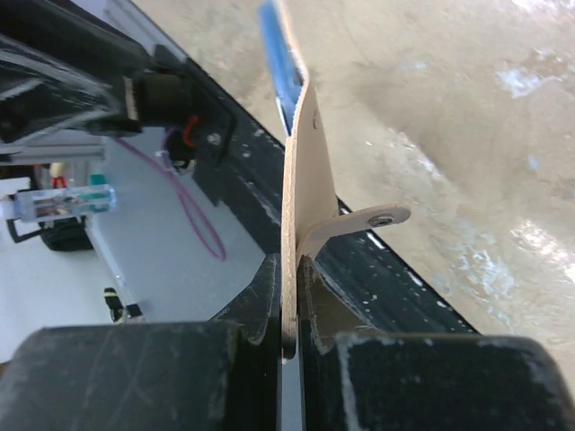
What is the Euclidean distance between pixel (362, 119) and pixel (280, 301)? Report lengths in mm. 219mm
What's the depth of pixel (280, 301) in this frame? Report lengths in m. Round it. 0.09m
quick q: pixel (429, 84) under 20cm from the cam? no
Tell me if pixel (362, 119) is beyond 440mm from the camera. no
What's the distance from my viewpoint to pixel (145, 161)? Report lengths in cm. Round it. 57cm
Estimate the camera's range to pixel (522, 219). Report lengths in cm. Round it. 21cm
